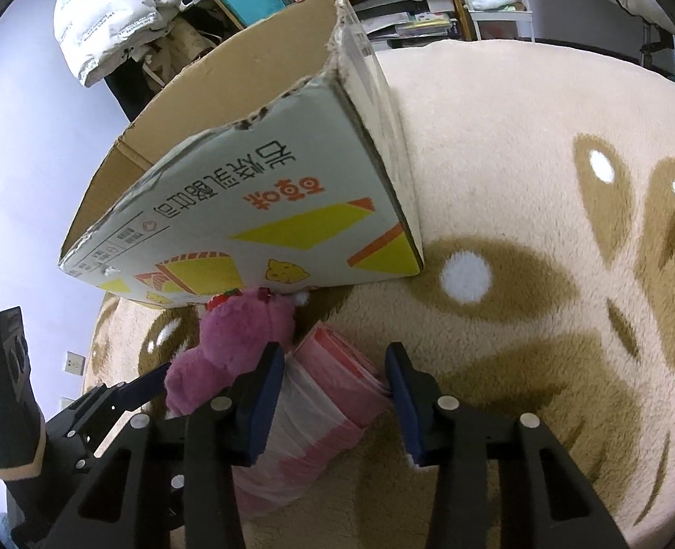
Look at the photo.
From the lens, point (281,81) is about 6.6 inches away.
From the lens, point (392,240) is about 4.3 inches away.
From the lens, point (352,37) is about 2.8 inches away.
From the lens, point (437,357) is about 4.8 inches away.
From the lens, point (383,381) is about 4.4 inches away.
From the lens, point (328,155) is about 2.7 inches away.
